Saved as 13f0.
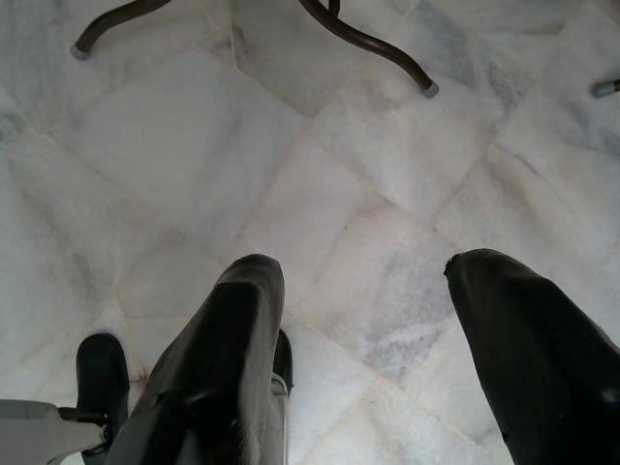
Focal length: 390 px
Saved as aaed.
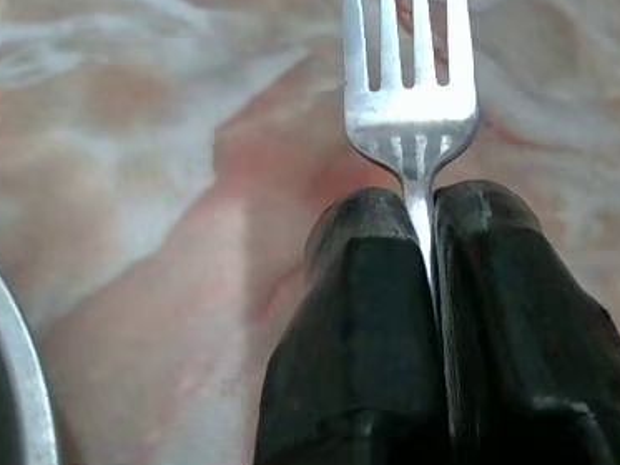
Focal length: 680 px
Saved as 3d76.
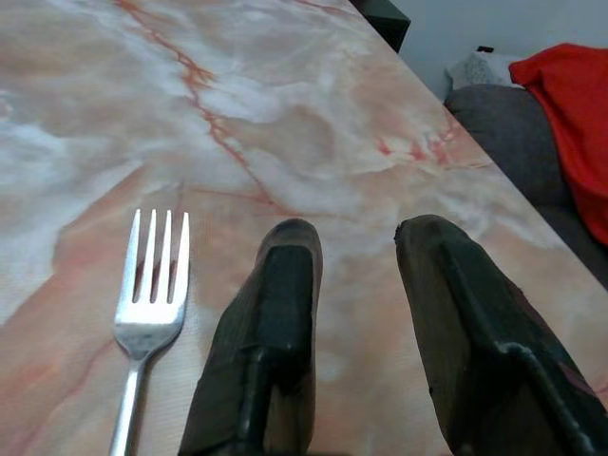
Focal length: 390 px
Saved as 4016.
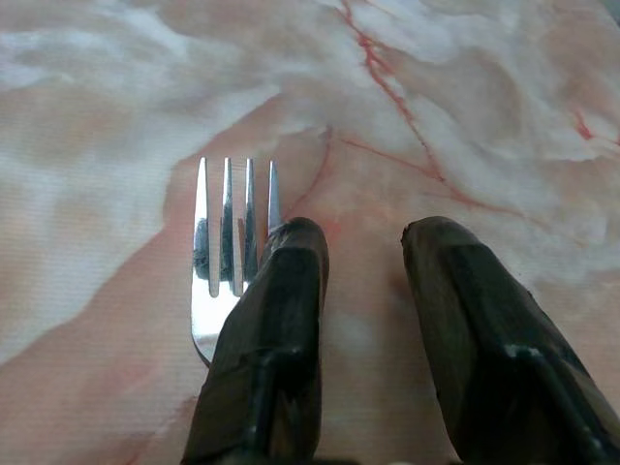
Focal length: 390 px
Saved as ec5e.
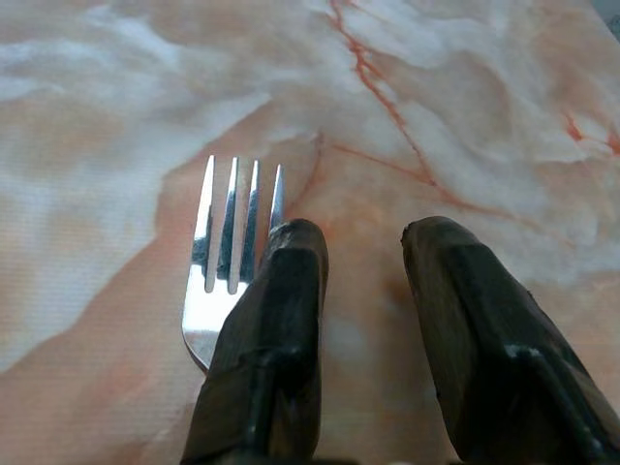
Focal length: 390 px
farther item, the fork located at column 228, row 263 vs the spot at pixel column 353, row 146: The spot at pixel column 353, row 146.
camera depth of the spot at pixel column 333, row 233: 12.1 centimeters.
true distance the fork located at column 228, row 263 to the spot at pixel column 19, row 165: 6.5 centimeters.
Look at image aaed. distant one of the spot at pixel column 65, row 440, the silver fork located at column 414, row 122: The spot at pixel column 65, row 440.
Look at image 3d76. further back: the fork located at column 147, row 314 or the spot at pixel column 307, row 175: The spot at pixel column 307, row 175.
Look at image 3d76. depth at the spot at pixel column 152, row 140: 20.8 centimeters.
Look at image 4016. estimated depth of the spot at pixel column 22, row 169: 10.6 centimeters.
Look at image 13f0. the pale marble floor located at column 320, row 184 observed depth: 69.1 centimeters.
